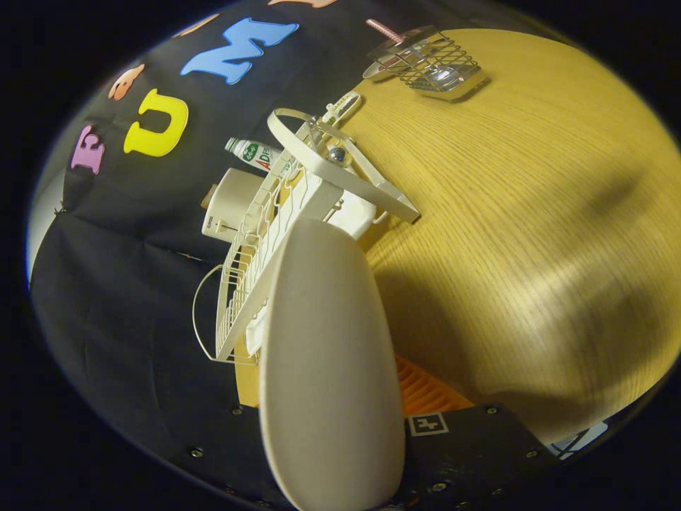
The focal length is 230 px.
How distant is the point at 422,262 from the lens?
0.509 feet

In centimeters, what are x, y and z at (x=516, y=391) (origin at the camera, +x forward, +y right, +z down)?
(7.0, 8.4, 7.7)

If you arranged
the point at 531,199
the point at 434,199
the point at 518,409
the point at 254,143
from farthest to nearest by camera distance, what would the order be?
the point at 254,143, the point at 434,199, the point at 531,199, the point at 518,409

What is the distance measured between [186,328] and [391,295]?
91.9 centimetres

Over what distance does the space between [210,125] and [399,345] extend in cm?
90.3

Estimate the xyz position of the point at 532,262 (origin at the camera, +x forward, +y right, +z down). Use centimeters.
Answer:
(9.1, 9.9, 0.3)

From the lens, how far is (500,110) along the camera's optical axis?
5.08 inches

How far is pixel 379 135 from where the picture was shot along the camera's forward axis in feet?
0.909

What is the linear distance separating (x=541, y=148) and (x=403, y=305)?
0.540ft

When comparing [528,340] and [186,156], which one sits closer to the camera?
[528,340]

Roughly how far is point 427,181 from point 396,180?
4.0cm

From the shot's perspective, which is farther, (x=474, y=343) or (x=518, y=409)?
(x=474, y=343)

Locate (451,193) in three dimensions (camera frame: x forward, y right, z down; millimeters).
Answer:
(153, 81, -54)

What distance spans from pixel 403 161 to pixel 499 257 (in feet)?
0.510

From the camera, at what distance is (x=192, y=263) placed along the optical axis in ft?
3.025

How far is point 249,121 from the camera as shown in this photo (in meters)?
0.621

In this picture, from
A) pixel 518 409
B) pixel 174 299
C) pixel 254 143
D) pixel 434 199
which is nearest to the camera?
pixel 518 409

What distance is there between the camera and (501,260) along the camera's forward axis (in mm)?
107

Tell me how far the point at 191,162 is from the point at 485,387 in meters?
0.998

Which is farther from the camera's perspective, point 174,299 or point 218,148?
point 174,299

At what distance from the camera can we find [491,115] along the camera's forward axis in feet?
0.449

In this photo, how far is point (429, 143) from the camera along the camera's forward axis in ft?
0.625

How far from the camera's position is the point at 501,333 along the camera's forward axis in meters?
0.093
